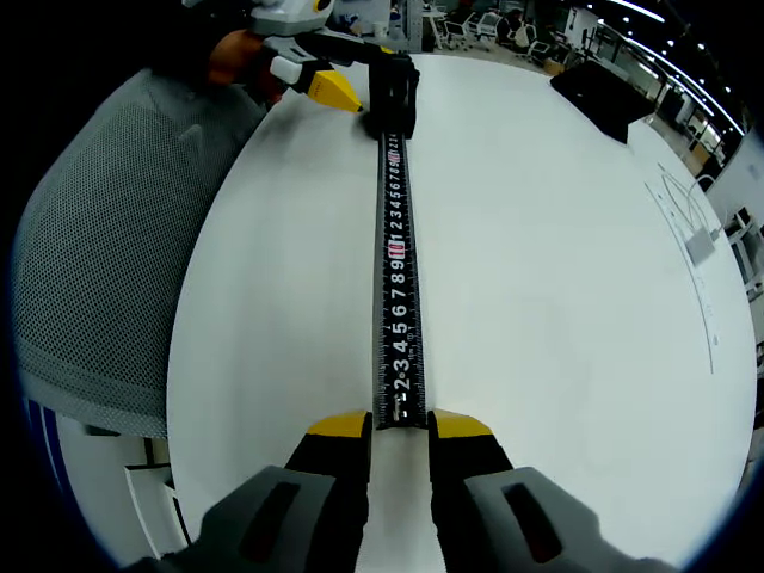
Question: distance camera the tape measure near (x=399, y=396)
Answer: 0.118 meters

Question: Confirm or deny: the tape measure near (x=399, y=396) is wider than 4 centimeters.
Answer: no

